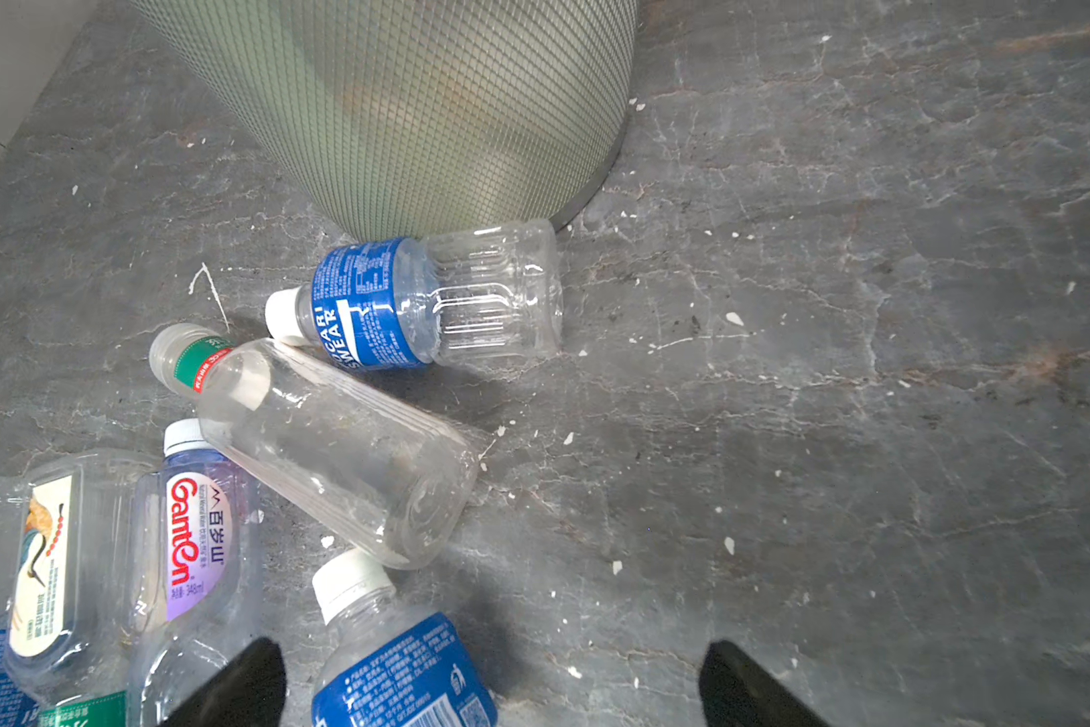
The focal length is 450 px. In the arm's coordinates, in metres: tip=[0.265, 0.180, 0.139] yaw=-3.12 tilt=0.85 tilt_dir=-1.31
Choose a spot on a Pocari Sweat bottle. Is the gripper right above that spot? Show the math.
Pocari Sweat bottle: pixel (404, 710)
Where the gripper would land: (559, 614)
Gap right in the picture: about -0.050 m
Gap up in the picture: about -0.027 m
Picture right, in the arm's axes = (cos(yaw), sin(yaw)) = (cos(-3.12), sin(-3.12)) = (-1.000, -0.022)
Picture up, in the arm's axes = (-sin(yaw), cos(yaw)) = (0.022, -1.000)
Move = gap right * picture right + gap up * picture up = -0.050 * (-1.000, -0.022) + (-0.027) * (0.022, -1.000) = (0.049, 0.028) m
New position = tip + move = (0.265, 0.180) + (0.049, 0.028) = (0.314, 0.208) m
Length of the move = sqrt(0.049^2 + 0.028^2) = 0.056 m
Lined up (within 0.02 m)? 0.056 >= 0.02, so no
